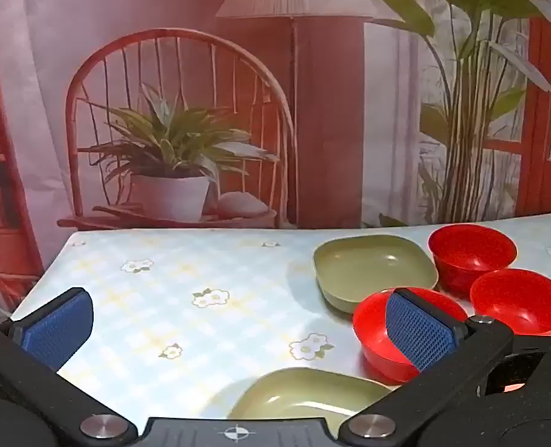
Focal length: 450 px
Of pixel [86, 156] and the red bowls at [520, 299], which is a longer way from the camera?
pixel [86, 156]
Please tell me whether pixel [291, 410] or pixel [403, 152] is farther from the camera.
pixel [403, 152]
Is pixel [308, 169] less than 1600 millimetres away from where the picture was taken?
yep
